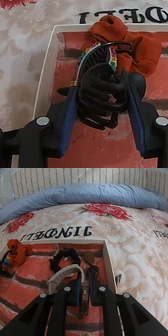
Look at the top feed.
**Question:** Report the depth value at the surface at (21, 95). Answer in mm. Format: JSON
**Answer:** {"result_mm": 190}

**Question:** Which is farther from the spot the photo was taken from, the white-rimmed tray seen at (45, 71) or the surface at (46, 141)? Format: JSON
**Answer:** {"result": "white-rimmed tray seen at (45, 71)"}

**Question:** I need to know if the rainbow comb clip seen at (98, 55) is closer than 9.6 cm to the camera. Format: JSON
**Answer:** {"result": false}

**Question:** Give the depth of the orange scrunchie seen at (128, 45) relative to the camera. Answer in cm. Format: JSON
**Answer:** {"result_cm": 17.3}

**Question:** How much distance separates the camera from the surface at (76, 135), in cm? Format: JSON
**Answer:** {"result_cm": 16.0}

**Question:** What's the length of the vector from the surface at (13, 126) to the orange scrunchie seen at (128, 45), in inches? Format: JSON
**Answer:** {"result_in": 6.1}

